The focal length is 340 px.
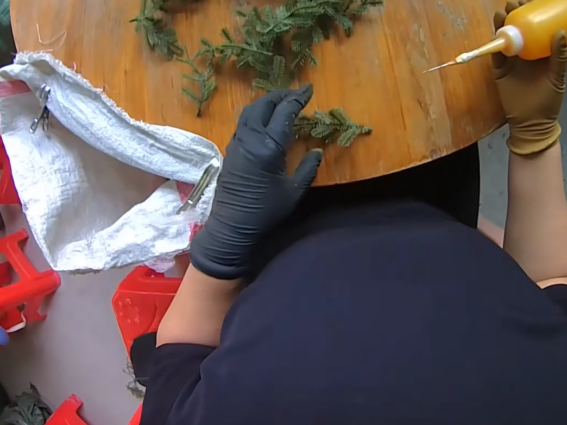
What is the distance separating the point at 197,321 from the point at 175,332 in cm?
4.1

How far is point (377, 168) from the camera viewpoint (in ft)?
1.18

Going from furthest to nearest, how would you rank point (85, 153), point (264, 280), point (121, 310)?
point (121, 310) > point (85, 153) > point (264, 280)

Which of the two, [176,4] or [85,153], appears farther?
[85,153]

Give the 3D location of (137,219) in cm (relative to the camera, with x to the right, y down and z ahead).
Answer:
(-18.9, 1.3, 40.7)

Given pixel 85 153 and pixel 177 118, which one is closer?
pixel 177 118

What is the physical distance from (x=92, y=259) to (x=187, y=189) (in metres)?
0.17

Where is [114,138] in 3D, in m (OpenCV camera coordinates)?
(-0.223, -0.091, 0.392)

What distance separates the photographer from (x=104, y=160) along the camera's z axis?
54.6 cm

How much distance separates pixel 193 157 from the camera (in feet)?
1.25

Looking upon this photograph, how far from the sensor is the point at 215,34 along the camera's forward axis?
35.6 centimetres

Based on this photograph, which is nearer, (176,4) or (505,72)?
(505,72)

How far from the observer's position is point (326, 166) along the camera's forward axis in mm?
366

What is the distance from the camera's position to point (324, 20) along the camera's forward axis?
33.4 cm

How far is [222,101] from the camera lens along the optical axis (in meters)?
0.37

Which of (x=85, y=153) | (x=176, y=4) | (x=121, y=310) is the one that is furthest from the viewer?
(x=121, y=310)

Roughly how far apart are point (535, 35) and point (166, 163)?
0.43 meters

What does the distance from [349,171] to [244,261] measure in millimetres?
150

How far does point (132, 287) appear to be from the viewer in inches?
29.48

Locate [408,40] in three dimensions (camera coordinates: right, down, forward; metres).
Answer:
(0.144, -0.194, 0.327)

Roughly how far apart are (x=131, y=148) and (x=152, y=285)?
1.506 ft

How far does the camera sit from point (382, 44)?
0.33 meters

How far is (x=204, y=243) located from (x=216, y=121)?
0.485ft
